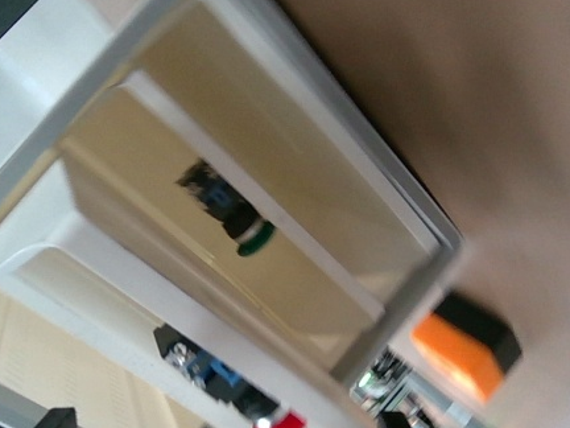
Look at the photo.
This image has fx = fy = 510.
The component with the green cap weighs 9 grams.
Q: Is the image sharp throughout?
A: No, parts of the image are visibly blurred.
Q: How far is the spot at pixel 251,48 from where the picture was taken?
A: 32.3 centimeters
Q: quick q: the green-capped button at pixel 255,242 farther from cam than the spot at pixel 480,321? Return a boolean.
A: false
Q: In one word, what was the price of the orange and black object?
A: Unknown
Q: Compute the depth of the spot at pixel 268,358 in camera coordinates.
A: 22.8 centimeters
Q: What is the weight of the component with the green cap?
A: 9 grams
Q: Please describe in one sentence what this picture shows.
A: The picture shows a tilted view of pale plastic bins, with a dark component with a green cap in one, a similar component with a red end nearby, and an orange and black object on a brownish surface to the right.
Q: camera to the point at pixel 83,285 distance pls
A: 30.8 centimeters
